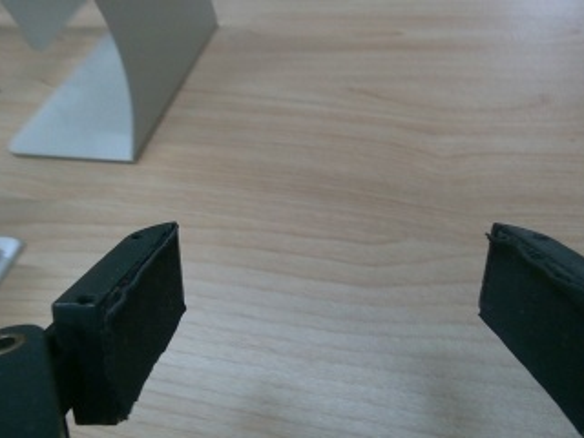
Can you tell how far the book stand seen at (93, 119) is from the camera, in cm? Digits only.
22.6
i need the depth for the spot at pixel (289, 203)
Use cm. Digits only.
17.4
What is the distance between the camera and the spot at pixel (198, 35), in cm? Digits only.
24.9
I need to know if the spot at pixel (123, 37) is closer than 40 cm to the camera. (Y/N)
Y
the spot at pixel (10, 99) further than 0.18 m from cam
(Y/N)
Y
